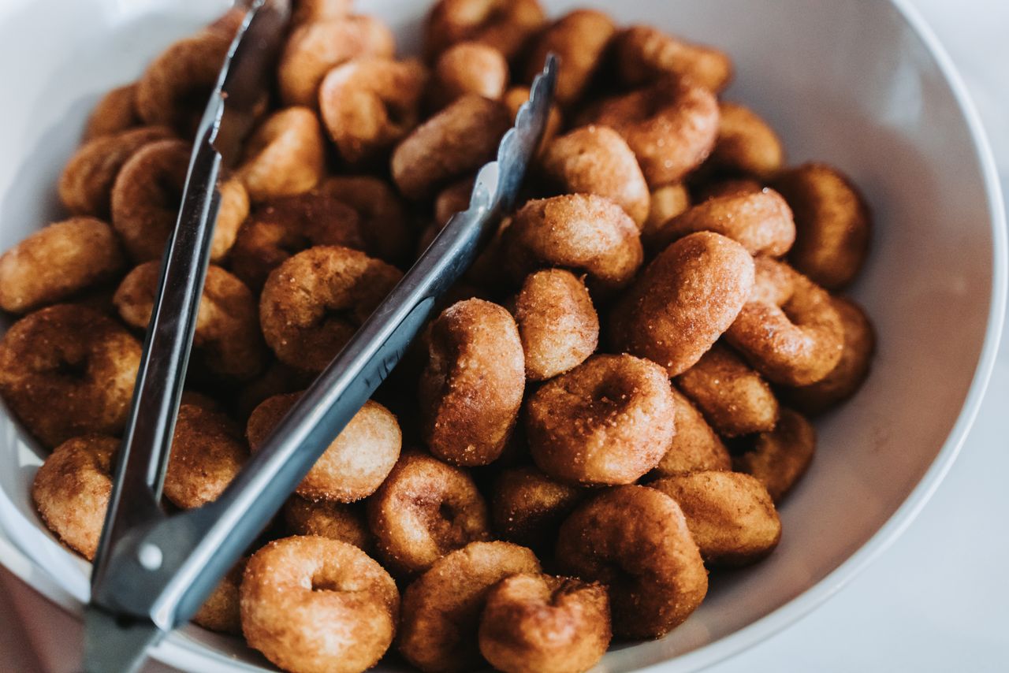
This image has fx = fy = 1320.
- Estimate the actual length of the doughnut at column 471, row 384. In millimetres, please. No need to be exact.
= 46
- How far from the camera would you say the doughnut at column 471, row 384 is? In millimetres, please. No need to be exact.
= 364
